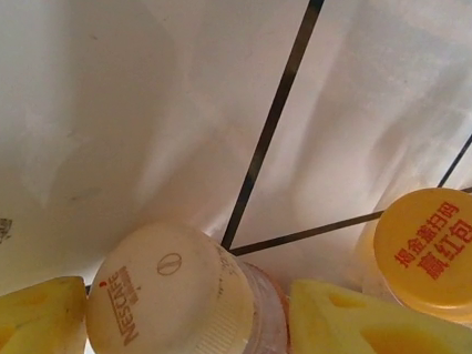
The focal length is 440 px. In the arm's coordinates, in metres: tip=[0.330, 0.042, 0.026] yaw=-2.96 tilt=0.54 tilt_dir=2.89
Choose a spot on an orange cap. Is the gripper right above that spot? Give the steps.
Orange cap: at (447, 254)
Where the gripper would land: (187, 297)
Error right in the picture ≈ 0.057 m
Error up in the picture ≈ 0.002 m
Picture right, in the arm's axes = (cos(yaw), sin(yaw)) = (cos(-2.96), sin(-2.96)) = (-0.984, -0.181)
Picture up, in the arm's axes = (-sin(yaw), cos(yaw)) = (0.181, -0.984)
Move = error right × picture right + error up × picture up = 0.057 × (-0.984, -0.181) + 0.002 × (0.181, -0.984) = (-0.056, -0.012) m
Target = tip + move = (0.330, 0.042) + (-0.056, -0.012) = (0.274, 0.030) m
Distance to move = √((-0.056)² + (-0.012)²) = 0.057 m
Lined up (within 0.02 m)? 0.057 ≥ 0.02, so no
